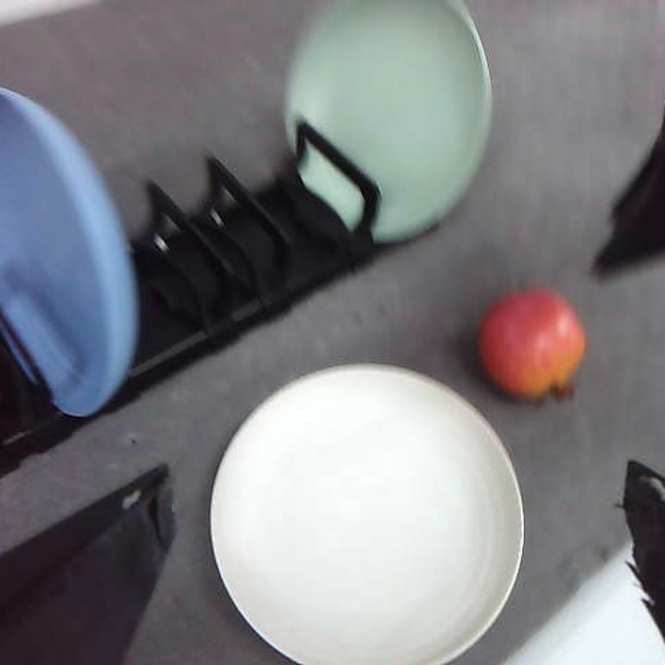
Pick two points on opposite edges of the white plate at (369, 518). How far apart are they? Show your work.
Real size ≈ 20.6 cm
Edge pixels: (211, 515), (521, 515)
Apparent size = 521 − 211 = 310 px
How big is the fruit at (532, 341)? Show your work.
Real size ≈ 8.3 cm
Edge pixels: (532, 290), (532, 398)
Apparent size = 398 − 290 = 108 px
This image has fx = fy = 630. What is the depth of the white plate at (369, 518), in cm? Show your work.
Distance = focal length × real size / apparent size = 630 × 20.6 / 310 = 41.9 cm
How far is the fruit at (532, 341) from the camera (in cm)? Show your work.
Distance = focal length × real size / apparent size = 630 × 8.3 / 108 = 48.4 cm
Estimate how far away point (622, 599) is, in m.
0.428
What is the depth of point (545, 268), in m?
0.592
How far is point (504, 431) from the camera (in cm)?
48.8
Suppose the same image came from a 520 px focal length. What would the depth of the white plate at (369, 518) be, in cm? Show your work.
Distance = focal length × real size / apparent size = 520 × 20.6 / 310 = 34.6 cm
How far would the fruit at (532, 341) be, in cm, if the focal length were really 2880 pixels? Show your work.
Distance = focal length × real size / apparent size = 2880 × 8.3 / 108 = 221.3 cm
